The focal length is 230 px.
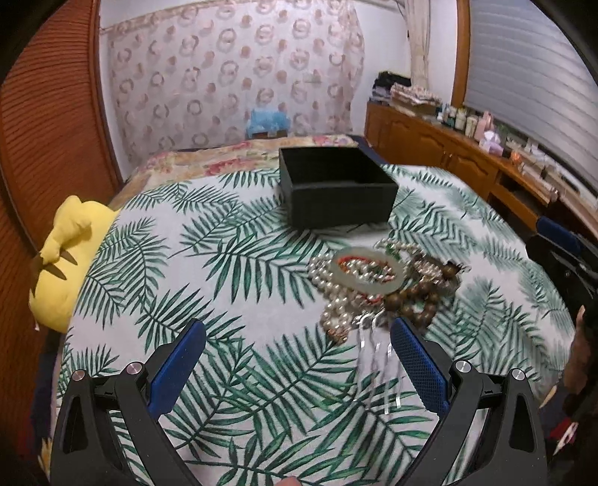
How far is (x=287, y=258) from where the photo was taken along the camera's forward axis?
0.237m

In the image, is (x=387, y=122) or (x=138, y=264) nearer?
(x=138, y=264)

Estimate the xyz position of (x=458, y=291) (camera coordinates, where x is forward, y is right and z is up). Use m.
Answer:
(0.206, 0.175, -0.040)

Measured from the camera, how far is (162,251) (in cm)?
24.1

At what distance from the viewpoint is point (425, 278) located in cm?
19.6

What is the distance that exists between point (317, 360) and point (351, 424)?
0.058 meters

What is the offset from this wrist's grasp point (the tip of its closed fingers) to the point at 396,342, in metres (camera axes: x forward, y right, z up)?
(-0.026, 0.050, -0.010)

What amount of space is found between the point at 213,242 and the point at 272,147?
118.6 centimetres

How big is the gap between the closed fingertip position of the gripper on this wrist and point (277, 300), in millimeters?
74

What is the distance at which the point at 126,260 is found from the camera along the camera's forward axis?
0.230 meters

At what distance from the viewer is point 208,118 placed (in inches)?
65.52

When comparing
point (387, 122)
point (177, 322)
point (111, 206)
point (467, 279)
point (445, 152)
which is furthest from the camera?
point (387, 122)

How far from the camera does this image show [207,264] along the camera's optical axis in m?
0.229

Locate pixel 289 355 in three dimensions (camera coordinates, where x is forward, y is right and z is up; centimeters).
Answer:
(16.6, -0.7, -7.8)

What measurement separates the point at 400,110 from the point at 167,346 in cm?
206.3

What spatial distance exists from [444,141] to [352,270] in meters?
1.505

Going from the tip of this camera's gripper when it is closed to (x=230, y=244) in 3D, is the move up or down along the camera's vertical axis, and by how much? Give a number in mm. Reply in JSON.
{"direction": "up", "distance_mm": 46}

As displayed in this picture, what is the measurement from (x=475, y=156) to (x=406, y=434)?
143.9 cm

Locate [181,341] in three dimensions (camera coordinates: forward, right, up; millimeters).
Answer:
(86, -51, -38)

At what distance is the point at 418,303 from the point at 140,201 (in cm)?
43.3

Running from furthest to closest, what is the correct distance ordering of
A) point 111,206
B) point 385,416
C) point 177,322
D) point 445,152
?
1. point 445,152
2. point 111,206
3. point 177,322
4. point 385,416

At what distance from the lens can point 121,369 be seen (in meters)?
0.139

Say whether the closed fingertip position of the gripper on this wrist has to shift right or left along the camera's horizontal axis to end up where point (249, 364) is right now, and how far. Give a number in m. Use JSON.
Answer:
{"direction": "left", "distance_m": 0.037}

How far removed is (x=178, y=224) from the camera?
27.7 centimetres

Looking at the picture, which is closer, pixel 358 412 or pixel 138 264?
pixel 358 412

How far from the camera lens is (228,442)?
0.375 feet

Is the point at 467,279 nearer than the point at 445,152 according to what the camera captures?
Yes
